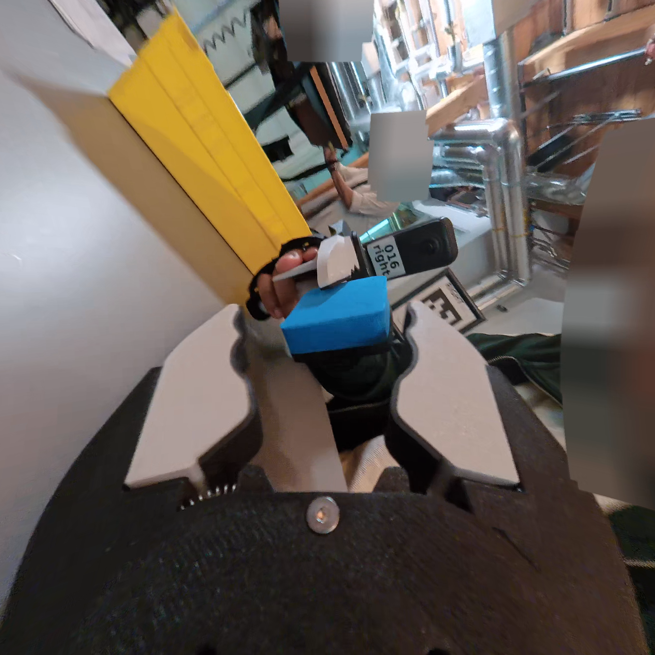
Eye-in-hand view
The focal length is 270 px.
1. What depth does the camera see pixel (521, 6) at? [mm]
Roughly 1856 mm from the viewpoint.
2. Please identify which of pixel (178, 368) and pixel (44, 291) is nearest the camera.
That would be pixel (178, 368).
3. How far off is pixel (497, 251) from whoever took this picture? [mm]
It's 3011 mm away.
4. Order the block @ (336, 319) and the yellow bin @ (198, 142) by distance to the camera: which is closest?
The block is closer to the camera.
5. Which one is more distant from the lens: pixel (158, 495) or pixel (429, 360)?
Pixel (429, 360) is the farther one.
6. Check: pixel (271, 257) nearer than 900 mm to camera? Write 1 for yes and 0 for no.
1
